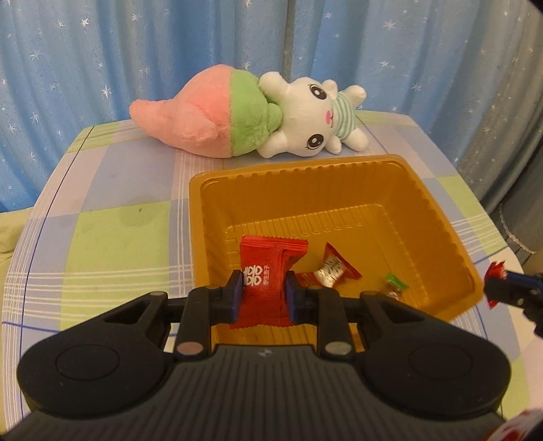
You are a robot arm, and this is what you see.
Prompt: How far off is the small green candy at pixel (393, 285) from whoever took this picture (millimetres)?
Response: It's about 242 millimetres away.

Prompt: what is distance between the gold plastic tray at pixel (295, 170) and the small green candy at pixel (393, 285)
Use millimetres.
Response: Somewhere around 168 millimetres.

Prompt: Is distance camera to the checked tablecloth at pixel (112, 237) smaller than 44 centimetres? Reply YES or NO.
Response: YES

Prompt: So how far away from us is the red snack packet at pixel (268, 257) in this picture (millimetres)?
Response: Depth: 150 millimetres.

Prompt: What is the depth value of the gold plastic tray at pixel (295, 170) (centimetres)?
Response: 27.6 centimetres or so.

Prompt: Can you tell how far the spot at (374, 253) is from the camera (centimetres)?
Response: Looks like 28.5 centimetres.

